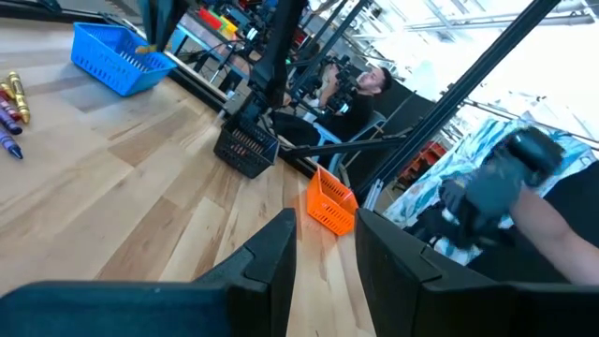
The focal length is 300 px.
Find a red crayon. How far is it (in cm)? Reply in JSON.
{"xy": [5, 104], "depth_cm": 30.4}
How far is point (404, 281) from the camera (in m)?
0.07
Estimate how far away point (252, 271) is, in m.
0.06
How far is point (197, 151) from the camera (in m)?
0.51
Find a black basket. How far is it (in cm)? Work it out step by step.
Location: (246, 148)
Opposite edges: (222, 131), (273, 164)
Apparent size = √((273 − 222)² + (164 − 131)²) = 61 px
Actual size ≈ 10.4 cm
Depth = focal length × actual size / apparent size = 300 × 10.4 / 61 = 51.1 cm
